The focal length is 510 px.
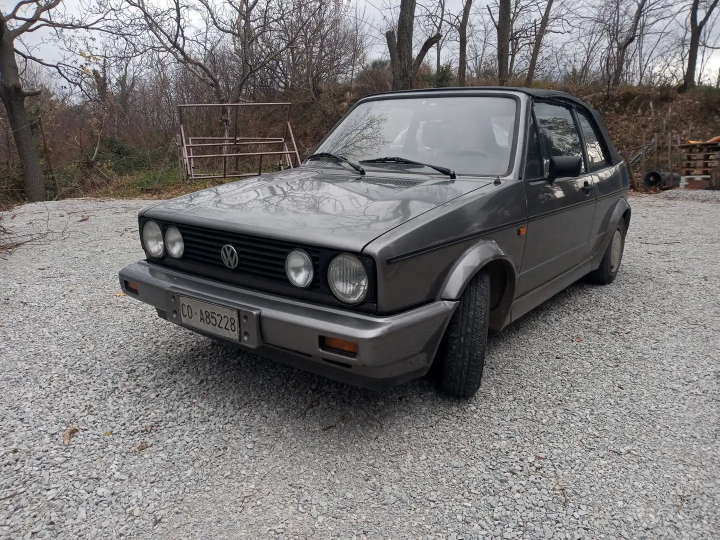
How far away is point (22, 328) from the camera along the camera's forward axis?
11.6ft

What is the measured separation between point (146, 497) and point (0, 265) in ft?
15.3

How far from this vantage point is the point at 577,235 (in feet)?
11.8

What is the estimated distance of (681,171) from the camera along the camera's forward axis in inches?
471

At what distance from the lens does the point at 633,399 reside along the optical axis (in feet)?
8.64

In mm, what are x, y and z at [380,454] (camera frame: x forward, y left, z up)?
(2160, -89, -790)

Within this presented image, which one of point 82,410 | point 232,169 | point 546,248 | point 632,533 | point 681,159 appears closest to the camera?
point 632,533

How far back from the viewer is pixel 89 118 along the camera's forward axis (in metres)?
16.5

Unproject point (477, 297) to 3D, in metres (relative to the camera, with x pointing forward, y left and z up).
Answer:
(2.42, -0.56, -0.13)

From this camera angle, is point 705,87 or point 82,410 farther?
point 705,87

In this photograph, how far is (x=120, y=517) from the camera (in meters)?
1.79

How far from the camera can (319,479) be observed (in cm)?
199

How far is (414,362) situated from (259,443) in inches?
30.3

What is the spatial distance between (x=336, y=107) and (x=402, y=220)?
58.9 ft

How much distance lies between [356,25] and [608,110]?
30.3ft

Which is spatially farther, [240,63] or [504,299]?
[240,63]

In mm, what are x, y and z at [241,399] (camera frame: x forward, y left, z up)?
(2551, 597, -652)

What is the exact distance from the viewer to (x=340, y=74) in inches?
716

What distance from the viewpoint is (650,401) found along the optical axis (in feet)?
8.61

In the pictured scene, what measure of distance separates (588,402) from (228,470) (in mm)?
1806

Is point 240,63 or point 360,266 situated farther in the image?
point 240,63

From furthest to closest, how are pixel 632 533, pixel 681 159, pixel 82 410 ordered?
pixel 681 159
pixel 82 410
pixel 632 533

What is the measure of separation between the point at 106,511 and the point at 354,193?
5.59 feet
